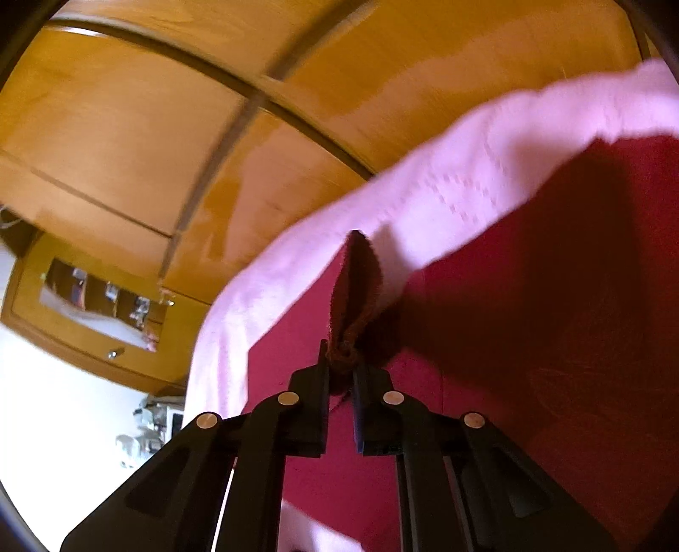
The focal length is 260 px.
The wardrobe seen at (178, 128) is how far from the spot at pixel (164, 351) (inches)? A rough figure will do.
92 inches.
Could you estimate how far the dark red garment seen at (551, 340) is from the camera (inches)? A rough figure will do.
3 inches.
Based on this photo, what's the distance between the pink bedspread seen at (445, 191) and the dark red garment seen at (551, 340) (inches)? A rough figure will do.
4 inches.
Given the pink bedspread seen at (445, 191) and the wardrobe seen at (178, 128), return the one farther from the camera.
The wardrobe.
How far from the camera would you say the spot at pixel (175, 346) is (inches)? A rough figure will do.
75 inches.
